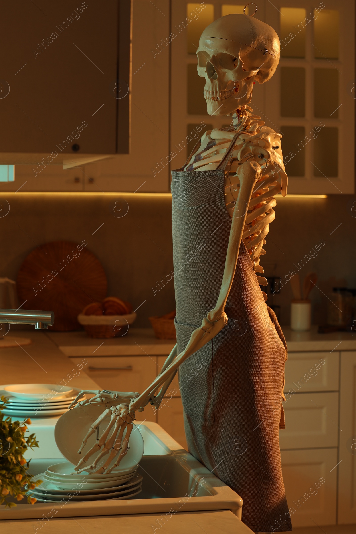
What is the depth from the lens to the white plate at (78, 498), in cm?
256.8
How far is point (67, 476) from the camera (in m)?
2.588
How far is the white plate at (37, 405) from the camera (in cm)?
311.1
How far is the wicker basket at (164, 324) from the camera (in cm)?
523.6
